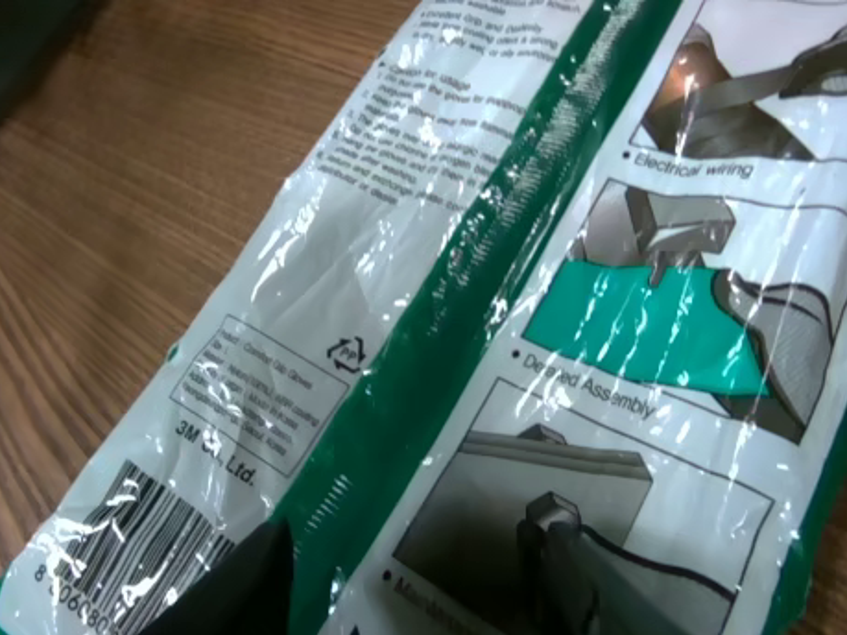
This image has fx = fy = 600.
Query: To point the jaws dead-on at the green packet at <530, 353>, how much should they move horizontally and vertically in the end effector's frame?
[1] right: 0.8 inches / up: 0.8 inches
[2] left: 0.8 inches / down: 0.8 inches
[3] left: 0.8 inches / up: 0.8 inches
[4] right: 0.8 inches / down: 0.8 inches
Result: 1
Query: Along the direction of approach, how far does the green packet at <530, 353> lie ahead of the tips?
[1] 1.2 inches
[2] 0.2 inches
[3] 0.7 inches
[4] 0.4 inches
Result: 1
